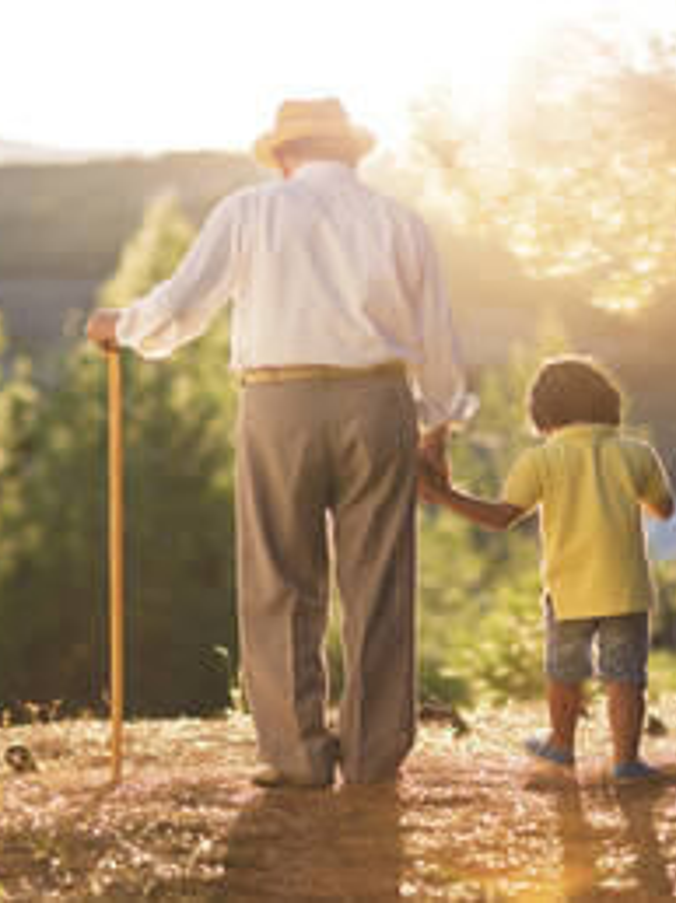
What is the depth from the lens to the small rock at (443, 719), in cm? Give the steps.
Edge pixels: (417, 708), (471, 729)
Physical span across the view ≈ 22.1 cm
Apparent span = √((471 − 417)² + (729 − 708)²) = 58 px
Focal length ≈ 1760 px
Distance from the camera = focal length × physical span / apparent span = 1760 × 22.1 / 58 = 670.6 cm
